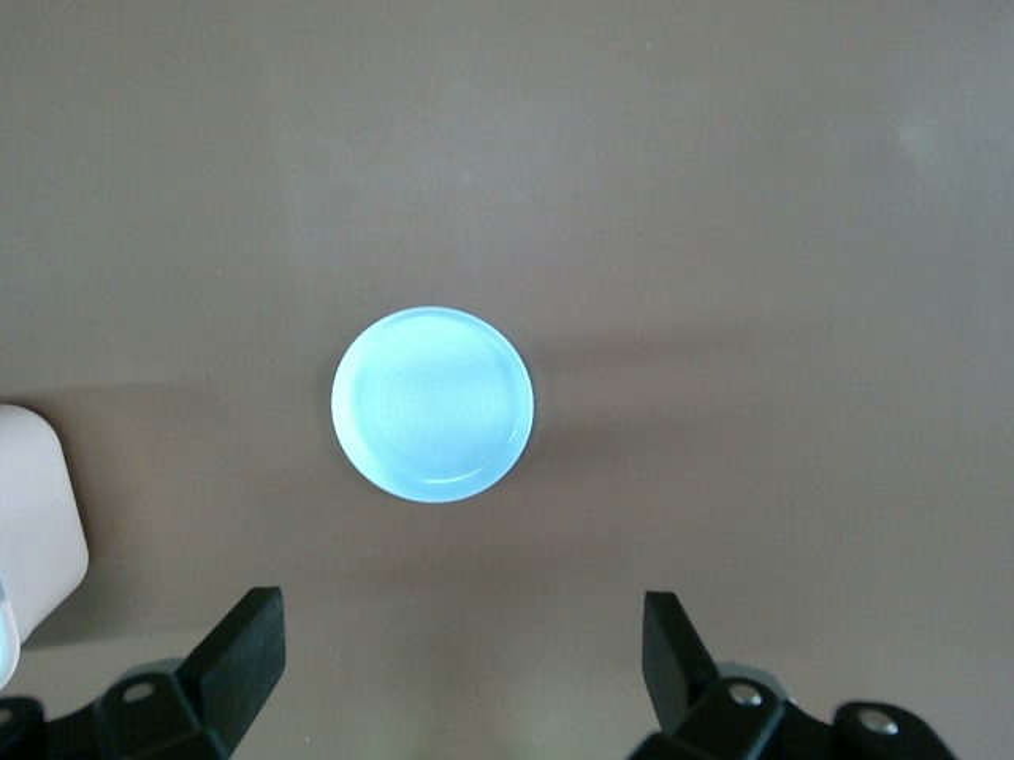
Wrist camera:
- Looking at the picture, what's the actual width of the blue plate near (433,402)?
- I'd estimate 18.6 cm.
